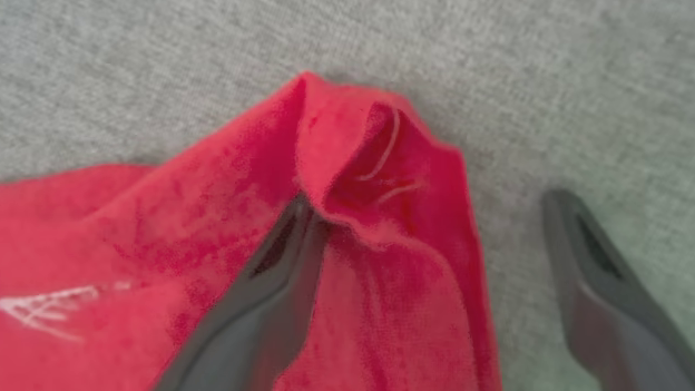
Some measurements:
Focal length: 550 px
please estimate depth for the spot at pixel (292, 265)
0.087 meters

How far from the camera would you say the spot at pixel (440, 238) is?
0.095 meters

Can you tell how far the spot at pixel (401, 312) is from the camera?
0.098 meters

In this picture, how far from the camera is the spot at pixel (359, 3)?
0.094 meters

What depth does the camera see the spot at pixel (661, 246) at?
0.085 meters

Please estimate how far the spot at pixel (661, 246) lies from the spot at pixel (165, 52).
0.094 meters

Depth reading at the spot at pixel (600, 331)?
0.073 meters

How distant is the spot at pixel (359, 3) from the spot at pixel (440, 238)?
0.043 meters

